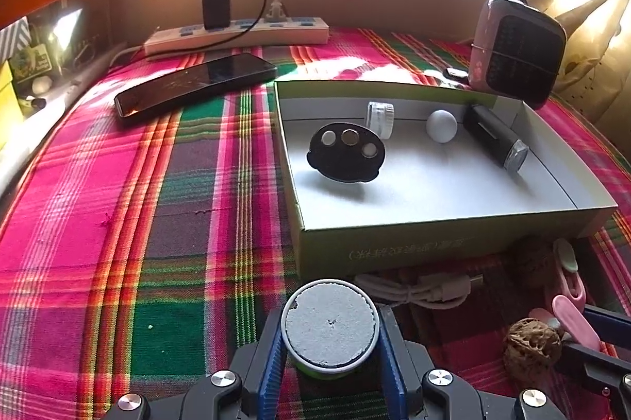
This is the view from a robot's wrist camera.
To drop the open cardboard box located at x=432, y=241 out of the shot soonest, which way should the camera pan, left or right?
Left
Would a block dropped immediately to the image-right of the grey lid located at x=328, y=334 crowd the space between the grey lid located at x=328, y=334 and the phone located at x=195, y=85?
No
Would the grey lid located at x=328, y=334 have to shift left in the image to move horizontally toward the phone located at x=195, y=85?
Yes
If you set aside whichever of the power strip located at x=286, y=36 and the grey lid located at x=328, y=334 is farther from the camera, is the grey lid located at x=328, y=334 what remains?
Yes
